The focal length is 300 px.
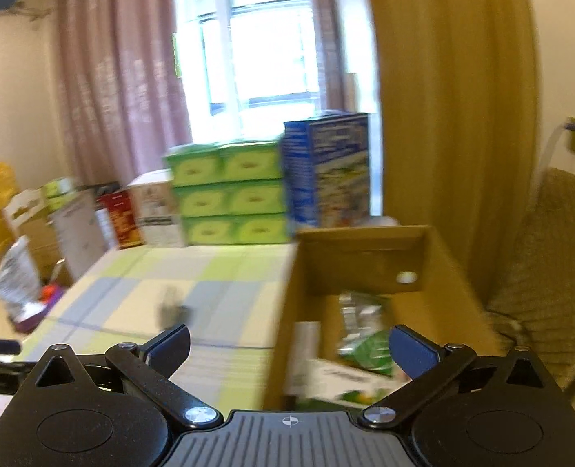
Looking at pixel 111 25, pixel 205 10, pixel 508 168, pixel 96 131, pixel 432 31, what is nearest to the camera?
pixel 432 31

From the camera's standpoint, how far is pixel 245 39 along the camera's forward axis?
2.40 meters

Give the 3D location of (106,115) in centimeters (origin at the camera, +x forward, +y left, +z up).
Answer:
(149.0, 106.6, 72.0)

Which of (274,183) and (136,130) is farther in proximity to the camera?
(136,130)

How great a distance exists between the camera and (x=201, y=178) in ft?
2.17

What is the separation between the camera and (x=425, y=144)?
0.70 metres

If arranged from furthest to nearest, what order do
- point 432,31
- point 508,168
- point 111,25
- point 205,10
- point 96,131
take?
1. point 205,10
2. point 96,131
3. point 111,25
4. point 508,168
5. point 432,31

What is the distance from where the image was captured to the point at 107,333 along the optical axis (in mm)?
480

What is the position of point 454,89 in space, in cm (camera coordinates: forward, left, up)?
(62.5, -41.4, 36.8)

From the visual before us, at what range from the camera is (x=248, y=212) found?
0.69m

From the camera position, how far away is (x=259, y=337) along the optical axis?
0.46 m

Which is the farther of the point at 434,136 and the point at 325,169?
the point at 434,136

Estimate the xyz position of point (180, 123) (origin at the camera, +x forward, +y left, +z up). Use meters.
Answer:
(1.530, 0.579, 0.607)

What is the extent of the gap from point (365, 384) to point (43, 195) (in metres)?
1.79

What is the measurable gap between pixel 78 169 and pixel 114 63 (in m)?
0.77

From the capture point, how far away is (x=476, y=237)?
0.79 meters

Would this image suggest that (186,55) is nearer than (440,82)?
No

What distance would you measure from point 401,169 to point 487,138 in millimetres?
271

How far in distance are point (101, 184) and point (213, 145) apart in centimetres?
144.7

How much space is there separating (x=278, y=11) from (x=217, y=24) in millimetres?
1156

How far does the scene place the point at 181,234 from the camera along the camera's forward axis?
739mm

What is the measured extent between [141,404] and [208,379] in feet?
1.24

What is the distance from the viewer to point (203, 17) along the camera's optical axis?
2402mm
